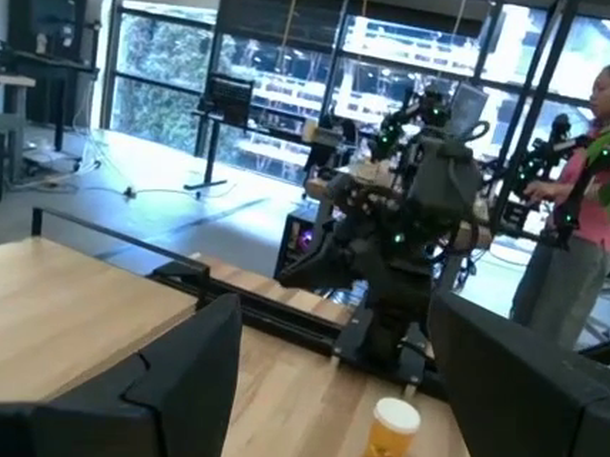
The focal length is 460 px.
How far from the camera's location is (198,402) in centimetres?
7.4

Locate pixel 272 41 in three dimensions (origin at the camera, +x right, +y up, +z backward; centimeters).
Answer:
(-30.9, 177.4, -439.3)

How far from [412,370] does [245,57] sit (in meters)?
4.327

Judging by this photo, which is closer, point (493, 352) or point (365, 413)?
point (493, 352)

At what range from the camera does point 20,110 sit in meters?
3.491

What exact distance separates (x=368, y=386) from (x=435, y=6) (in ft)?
13.898

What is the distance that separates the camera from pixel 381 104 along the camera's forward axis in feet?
14.123

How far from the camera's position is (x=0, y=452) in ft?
0.116

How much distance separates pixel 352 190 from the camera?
1.639 ft

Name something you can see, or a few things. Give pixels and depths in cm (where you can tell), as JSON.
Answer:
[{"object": "orange bottle", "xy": [392, 434], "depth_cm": 45.0}, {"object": "person", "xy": [587, 215]}]

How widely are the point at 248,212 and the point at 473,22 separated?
2.589 m

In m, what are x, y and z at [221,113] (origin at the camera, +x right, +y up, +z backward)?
(-0.823, 1.133, -4.525)

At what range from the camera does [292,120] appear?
444.8 centimetres

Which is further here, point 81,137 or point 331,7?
point 81,137

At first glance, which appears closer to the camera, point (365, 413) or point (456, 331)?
point (456, 331)

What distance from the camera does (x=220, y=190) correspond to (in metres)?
4.724

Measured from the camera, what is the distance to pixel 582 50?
12.127 ft

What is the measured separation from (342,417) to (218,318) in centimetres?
49.6
